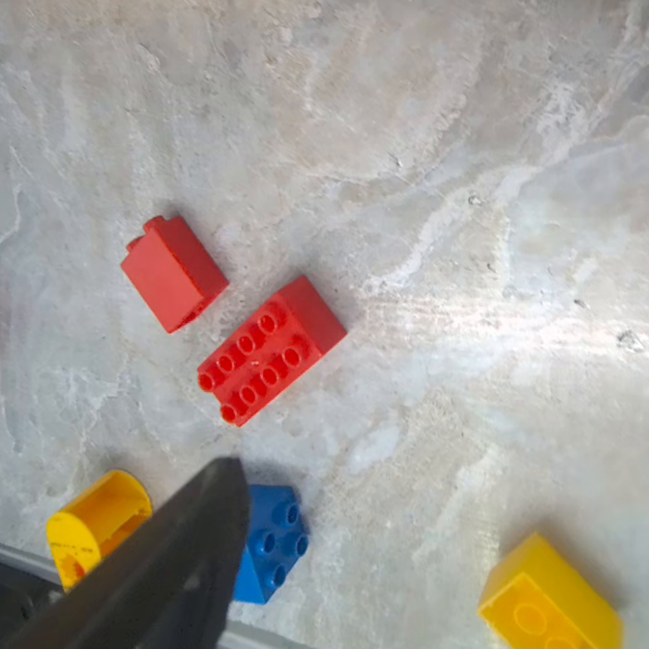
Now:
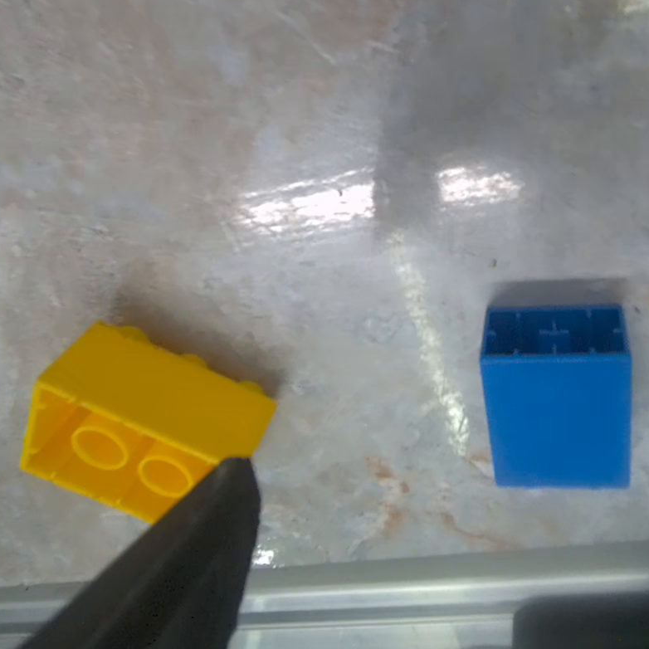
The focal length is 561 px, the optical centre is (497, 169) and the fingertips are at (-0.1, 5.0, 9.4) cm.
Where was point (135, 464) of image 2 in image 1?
[546, 637]
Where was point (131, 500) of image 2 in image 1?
out of view
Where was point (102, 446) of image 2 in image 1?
[530, 617]
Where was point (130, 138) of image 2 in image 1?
[605, 447]
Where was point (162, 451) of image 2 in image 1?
[568, 635]
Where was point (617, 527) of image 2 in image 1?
out of view
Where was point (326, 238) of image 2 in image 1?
out of view
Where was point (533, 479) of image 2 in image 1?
out of view
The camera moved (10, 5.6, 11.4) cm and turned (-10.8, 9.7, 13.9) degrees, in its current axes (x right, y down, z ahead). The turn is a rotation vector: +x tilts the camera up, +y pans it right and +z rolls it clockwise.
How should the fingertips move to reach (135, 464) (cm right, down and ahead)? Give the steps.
Match in image 1: (546, 637)
Lens distortion: small
With the camera's turn undone = (546, 637) rotated by (10.8, -9.7, -13.9) degrees = (536, 466)
Shift in x = 536 - 135 = 401 px
Pixels from centre = 536 - 497 = 39 px
Depth = (focal length * move right - pixels from centre * move ahead) / shift = (561 * 10 - 39 * 11.4) / 401 = (5610 - 444.6) / 401 = 5165.4 / 401 = 12.9 cm
Right of the camera: about -8.3 cm
Down from the camera: about 6.4 cm
From the fingertips = (right, down, depth) - fingertips = (-8.3, 6.4, 12.9) - (-0.1, 5.0, 9.4) = (-8.2, 1.4, 3.5) cm
Between the fingers? no
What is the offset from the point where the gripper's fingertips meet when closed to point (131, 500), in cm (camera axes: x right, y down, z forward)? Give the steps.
Match in image 1: out of view, so can't triangulate
Estimated depth: about 13.5 cm
Right of the camera: about -8.8 cm
Down from the camera: about 7.5 cm
From the fingertips = (right, down, depth) - fingertips = (-8.8, 7.5, 13.5) - (-0.1, 5.0, 9.4) = (-8.7, 2.5, 4.1) cm
Between the fingers? no
